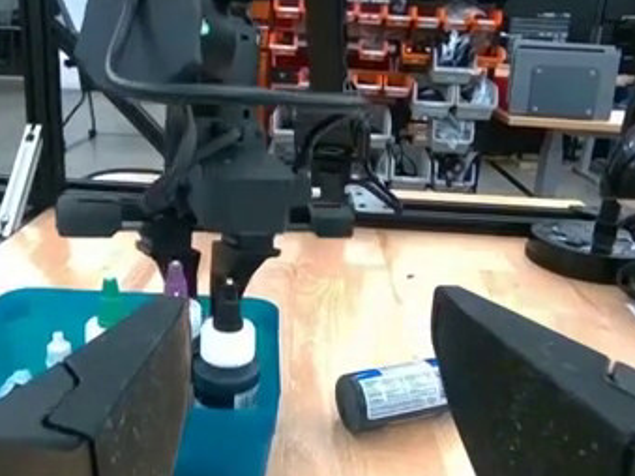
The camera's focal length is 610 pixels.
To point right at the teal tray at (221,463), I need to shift 0.03 m to the left and 0.17 m down.
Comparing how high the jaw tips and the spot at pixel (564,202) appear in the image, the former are lower.
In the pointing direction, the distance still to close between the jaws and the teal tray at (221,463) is 0.14 m.
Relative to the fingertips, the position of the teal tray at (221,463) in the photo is lower.
